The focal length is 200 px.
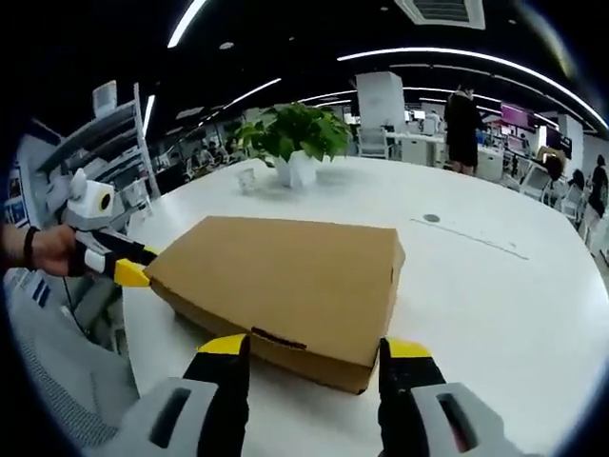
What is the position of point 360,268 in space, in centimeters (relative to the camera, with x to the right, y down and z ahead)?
(3.6, 1.8, 15.1)

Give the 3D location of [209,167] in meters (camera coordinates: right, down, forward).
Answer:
(-2.740, -2.063, 4.537)

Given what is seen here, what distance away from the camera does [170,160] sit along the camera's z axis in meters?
4.362

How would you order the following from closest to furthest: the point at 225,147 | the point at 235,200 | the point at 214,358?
the point at 214,358 → the point at 235,200 → the point at 225,147

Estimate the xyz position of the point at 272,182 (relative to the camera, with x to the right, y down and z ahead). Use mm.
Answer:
(-164, -253, 773)

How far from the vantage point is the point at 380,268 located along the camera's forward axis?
14.8 centimetres

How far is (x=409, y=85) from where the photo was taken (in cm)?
402.2

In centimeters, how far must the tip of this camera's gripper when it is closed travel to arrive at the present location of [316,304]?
1.9

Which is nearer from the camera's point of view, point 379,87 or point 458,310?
point 458,310

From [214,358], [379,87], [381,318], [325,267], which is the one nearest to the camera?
[214,358]

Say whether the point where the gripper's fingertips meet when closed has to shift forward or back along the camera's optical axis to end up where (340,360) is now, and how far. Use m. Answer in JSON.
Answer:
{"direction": "back", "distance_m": 0.031}

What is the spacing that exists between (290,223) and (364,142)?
3.137 metres

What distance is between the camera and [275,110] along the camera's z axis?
1.550 ft

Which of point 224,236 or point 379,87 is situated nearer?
point 224,236

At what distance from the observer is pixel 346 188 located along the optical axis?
1.976 ft

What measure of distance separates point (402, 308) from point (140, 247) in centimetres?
37.7

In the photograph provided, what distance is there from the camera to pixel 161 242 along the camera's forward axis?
472 mm

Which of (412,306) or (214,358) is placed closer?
(214,358)

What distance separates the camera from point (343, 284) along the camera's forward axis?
0.140 m

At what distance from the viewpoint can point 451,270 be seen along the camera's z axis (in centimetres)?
25.8

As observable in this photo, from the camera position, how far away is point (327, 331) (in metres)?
0.111

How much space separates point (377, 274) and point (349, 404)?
12.4 cm

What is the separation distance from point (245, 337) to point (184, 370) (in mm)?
165

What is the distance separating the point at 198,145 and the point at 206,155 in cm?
69.9

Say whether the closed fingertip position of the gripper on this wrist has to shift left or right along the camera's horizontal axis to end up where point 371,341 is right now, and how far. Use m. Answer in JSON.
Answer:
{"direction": "right", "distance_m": 0.021}

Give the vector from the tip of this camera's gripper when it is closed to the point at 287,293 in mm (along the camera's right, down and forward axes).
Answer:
(-30, -20, 14)

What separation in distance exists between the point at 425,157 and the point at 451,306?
298.1cm
